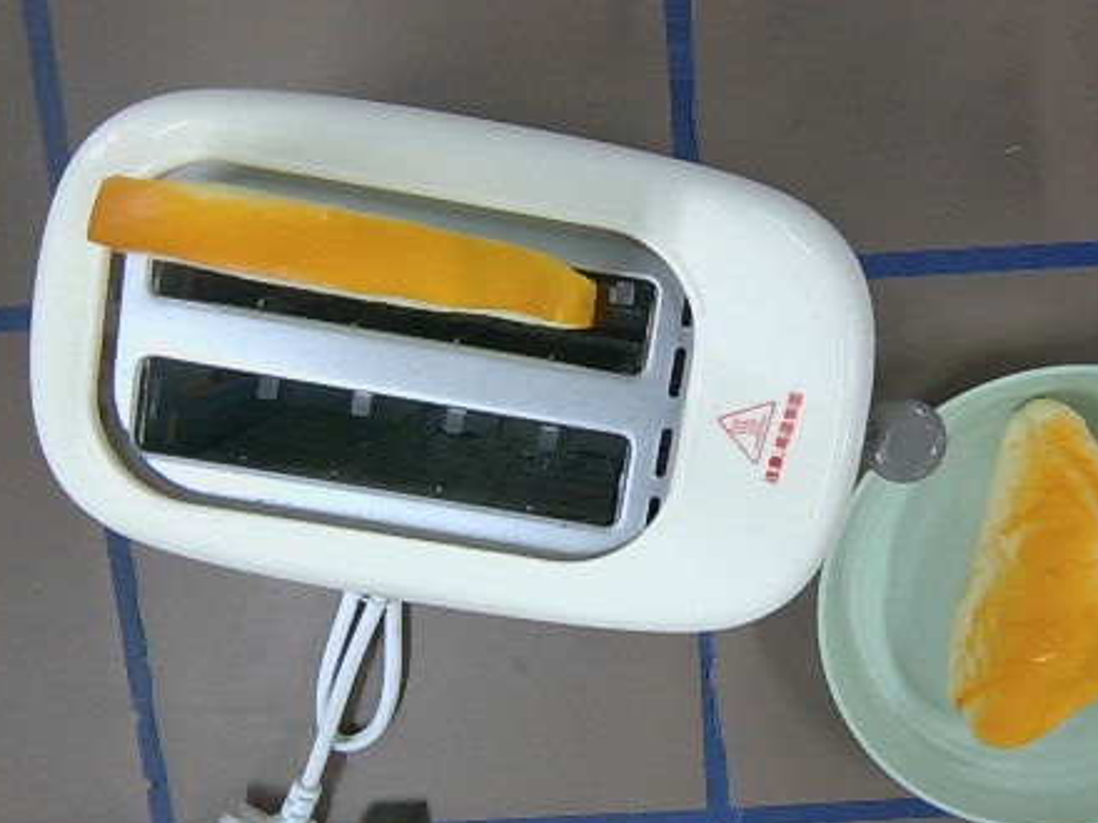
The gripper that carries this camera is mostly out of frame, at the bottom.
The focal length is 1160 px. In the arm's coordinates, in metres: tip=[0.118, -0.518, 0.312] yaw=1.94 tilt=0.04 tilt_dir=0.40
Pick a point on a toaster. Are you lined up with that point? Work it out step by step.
Toaster: at (645, 472)
Where the gripper would land: (736, 534)
Error right in the picture ≈ -0.024 m
Error up in the picture ≈ 0.016 m
Picture right, in the arm's axes = (cos(yaw), sin(yaw)) = (cos(1.94), sin(1.94)) = (-0.361, 0.933)
Picture up, in the arm's axes = (-sin(yaw), cos(yaw)) = (-0.933, -0.361)
Move = error right × picture right + error up × picture up = -0.024 × (-0.361, 0.933) + 0.016 × (-0.933, -0.361) = (-0.006, -0.028) m
Target = tip + move = (0.118, -0.518) + (-0.006, -0.028) = (0.112, -0.546) m
Length of the move = √((-0.006)² + (-0.028)²) = 0.029 m
Lined up (within 0.02 m)? 0.029 ≥ 0.02, so no
